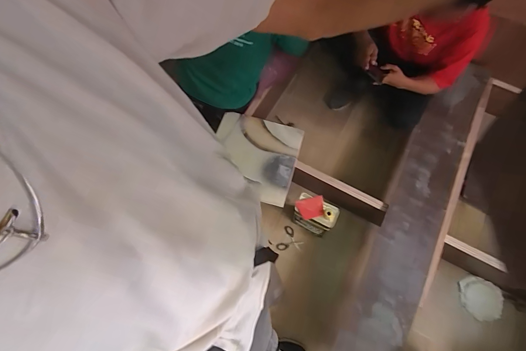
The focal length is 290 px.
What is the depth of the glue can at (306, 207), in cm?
127.1
